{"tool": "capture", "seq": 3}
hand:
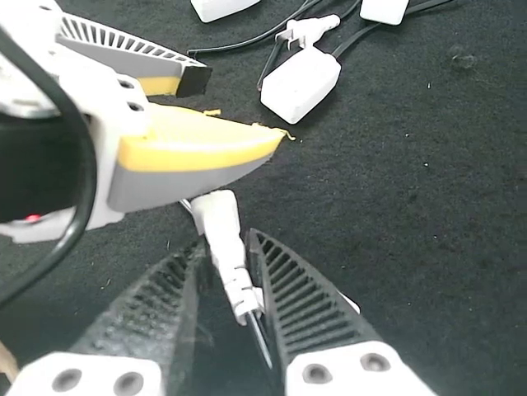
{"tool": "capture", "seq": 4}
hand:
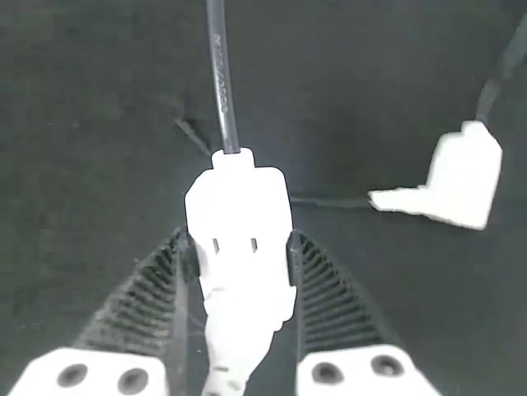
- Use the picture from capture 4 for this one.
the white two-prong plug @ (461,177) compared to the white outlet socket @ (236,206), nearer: The white outlet socket
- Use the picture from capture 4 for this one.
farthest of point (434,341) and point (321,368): Point (434,341)
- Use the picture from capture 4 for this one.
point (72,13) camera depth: 19.2 cm
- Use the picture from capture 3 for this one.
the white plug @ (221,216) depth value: 12.6 cm
